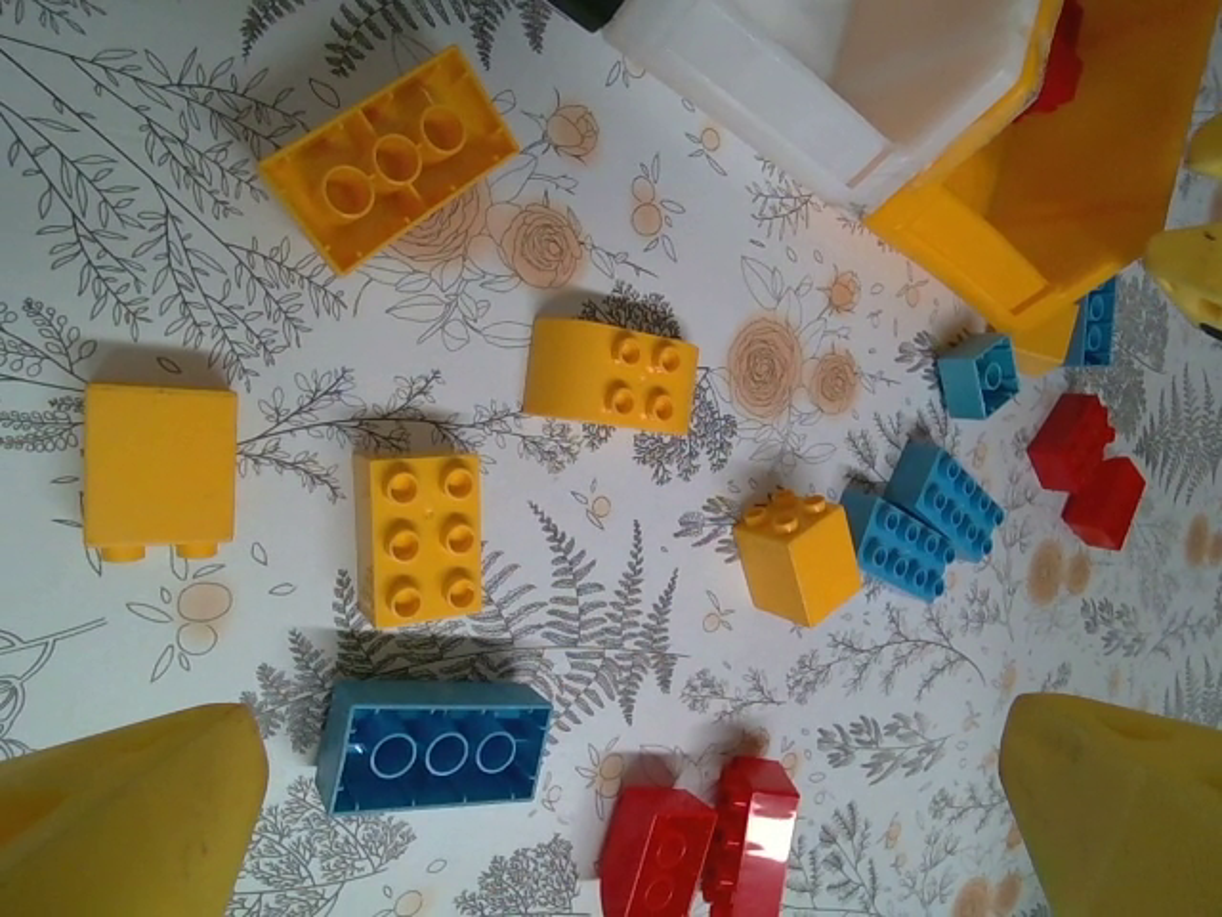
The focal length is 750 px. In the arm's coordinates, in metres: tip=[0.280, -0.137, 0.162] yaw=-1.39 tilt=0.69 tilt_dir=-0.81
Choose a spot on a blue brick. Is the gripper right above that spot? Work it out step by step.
Blue brick: pixel (436, 747)
Going straight down, the gripper lands at: (340, 542)
Gap right in the image ≈ 0.020 m
Gap up in the image ≈ -0.063 m
Image right, in the arm's axes = (cos(yaw), sin(yaw)) = (cos(-1.39), sin(-1.39)) = (0.180, -0.984)
Image up, in the arm's axes = (-sin(yaw), cos(yaw)) = (0.984, 0.180)
Move = gap right * image right + gap up * image up = 0.020 * (0.180, -0.984) + (-0.063) * (0.984, 0.180) = (-0.058, -0.031) m
New position = tip + move = (0.280, -0.137) + (-0.058, -0.031) = (0.222, -0.168) m
Distance to move = sqrt((-0.058)^2 + (-0.031)^2) = 0.066 m
Lined up (within 0.02 m)? 0.066 >= 0.02, so no
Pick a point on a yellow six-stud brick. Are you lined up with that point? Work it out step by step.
Yellow six-stud brick: pixel (417, 541)
Going straight down, the gripper lands at: (340, 542)
Gap right in the image ≈ 0.015 m
Gap up in the image ≈ 0.002 m
Image right, in the arm's axes = (cos(yaw), sin(yaw)) = (cos(-1.39), sin(-1.39)) = (0.180, -0.984)
Image up, in the arm's axes = (-sin(yaw), cos(yaw)) = (0.984, 0.180)
Move = gap right * image right + gap up * image up = 0.015 * (0.180, -0.984) + 0.002 * (0.984, 0.180) = (0.005, -0.014) m
New position = tip + move = (0.280, -0.137) + (0.005, -0.014) = (0.285, -0.151) m
Distance to move = sqrt(0.005^2 + (-0.014)^2) = 0.015 m
Lined up (within 0.02 m)? 0.015 < 0.02, so yes
